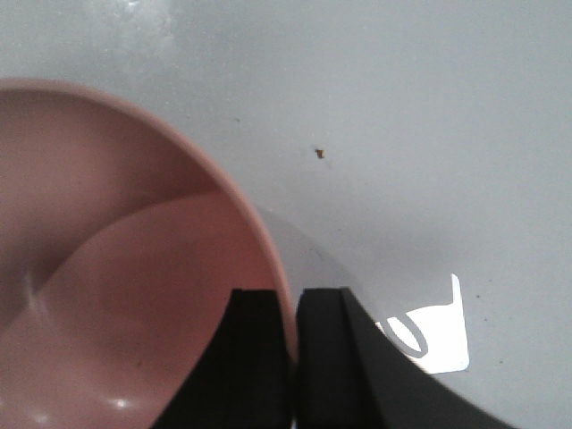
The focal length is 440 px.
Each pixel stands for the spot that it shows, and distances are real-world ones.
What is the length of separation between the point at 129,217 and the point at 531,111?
15.8cm

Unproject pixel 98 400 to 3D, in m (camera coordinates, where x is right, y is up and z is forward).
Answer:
(-0.066, -0.070, 0.158)

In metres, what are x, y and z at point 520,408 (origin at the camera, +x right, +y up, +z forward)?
(0.092, -0.079, 0.172)

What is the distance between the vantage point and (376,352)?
0.268 feet

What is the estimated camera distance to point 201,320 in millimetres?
165

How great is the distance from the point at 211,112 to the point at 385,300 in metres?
0.10

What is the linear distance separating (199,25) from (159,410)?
0.477 ft

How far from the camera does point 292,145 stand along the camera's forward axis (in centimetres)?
17.2

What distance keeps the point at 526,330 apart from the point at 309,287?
0.09 m

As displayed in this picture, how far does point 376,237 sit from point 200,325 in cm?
7.6

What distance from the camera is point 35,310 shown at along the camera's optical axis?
0.526 ft

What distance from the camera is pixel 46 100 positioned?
0.13m

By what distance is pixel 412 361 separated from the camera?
0.08 metres

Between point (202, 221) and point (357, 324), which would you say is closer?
point (357, 324)

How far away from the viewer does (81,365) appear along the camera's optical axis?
16.1 centimetres

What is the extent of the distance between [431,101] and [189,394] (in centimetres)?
14.2

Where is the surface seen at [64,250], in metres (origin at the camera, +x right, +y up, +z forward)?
(-0.080, -0.017, 0.163)

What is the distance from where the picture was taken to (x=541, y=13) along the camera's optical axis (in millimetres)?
169

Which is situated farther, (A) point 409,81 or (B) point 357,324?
(A) point 409,81

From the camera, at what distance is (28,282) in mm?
160
